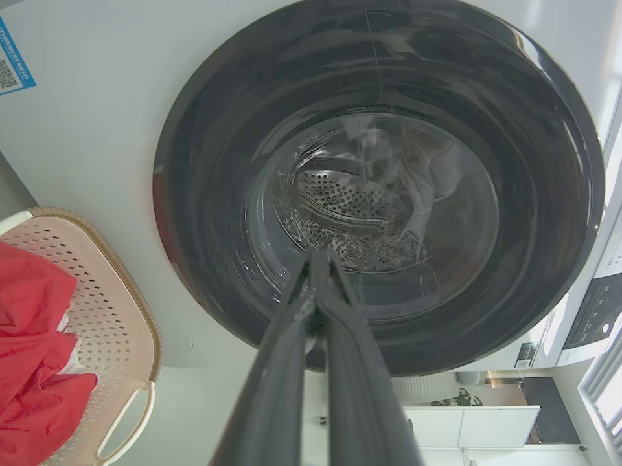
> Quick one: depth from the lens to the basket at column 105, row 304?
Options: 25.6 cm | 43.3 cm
43.3 cm
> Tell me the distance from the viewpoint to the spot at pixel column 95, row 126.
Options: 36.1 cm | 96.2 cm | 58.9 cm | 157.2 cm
36.1 cm
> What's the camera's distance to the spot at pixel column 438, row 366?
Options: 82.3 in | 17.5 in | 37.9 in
17.5 in
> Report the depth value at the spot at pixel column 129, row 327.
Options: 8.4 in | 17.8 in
17.8 in
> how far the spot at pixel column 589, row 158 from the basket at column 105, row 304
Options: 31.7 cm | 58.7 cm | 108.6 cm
58.7 cm
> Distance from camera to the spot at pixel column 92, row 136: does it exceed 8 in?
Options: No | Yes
Yes
